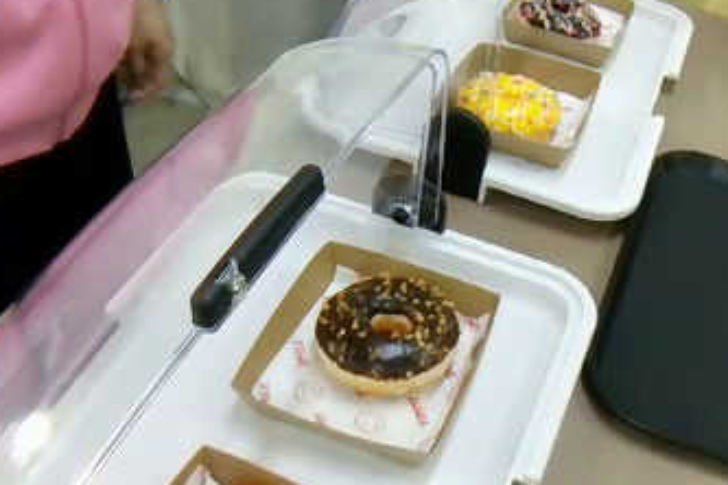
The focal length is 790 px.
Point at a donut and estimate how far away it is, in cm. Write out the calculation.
Location: (388, 328)
Edges: (315, 335), (458, 335)
Span in pixels = 458 - 315 = 143 px
Real span ≈ 9.2 cm
Distance from the camera = focal length × real span / span in pixels = 790 × 9.2 / 143 = 50.8 cm
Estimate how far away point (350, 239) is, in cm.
58.7
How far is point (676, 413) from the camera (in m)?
0.53
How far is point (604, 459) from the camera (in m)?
0.50
